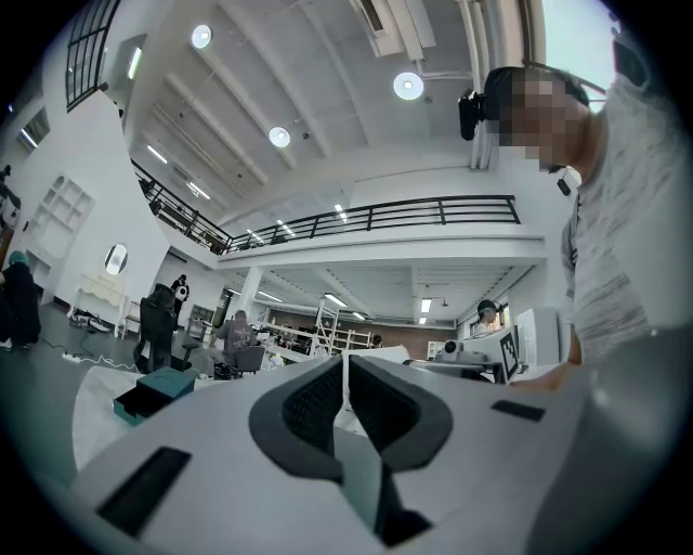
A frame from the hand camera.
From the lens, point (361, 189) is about 3.65 metres away.
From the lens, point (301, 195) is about 4.74 metres away.
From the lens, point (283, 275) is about 4.80 metres away.
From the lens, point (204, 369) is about 1.95 metres away.
